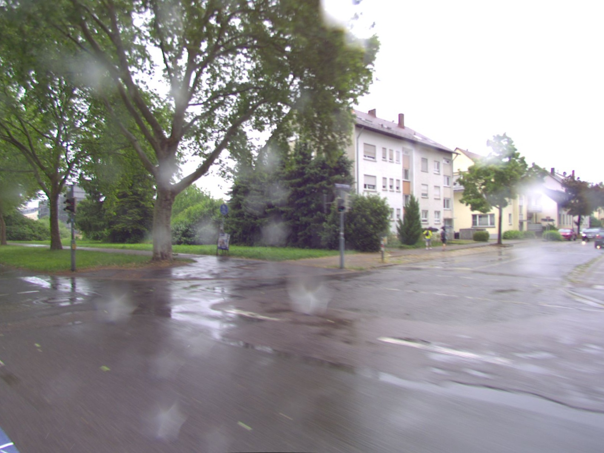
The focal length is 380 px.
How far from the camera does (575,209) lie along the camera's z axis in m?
60.1

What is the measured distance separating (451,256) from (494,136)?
16991 millimetres

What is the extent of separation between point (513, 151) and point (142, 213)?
42086mm

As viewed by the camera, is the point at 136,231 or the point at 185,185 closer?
the point at 185,185

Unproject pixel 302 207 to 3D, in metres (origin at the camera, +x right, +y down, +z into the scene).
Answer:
(0.00, -1.54, 30.47)

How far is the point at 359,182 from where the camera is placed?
33.3 metres

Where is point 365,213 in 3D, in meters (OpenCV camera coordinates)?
(4.03, -0.82, 24.45)

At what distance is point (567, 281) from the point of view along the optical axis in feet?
38.2

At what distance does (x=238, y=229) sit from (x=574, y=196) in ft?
174

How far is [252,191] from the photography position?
110ft

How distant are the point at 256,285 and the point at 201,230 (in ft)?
96.0

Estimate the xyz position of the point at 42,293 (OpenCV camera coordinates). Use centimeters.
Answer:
(-681, 173, 941)

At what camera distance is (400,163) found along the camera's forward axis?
38.2 metres

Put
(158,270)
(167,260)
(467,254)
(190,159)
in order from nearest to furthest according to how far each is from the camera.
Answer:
(158,270) → (167,260) → (190,159) → (467,254)

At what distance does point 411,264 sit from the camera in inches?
727

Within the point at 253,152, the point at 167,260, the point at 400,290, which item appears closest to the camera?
the point at 400,290

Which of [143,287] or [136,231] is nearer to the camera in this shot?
[143,287]

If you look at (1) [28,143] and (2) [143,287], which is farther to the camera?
(1) [28,143]

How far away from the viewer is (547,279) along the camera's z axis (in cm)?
1233

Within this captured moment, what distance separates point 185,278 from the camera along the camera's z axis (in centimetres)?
1298

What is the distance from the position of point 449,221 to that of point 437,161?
24.4 ft

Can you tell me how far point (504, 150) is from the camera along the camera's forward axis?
34.5m

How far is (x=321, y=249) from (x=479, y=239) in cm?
2129
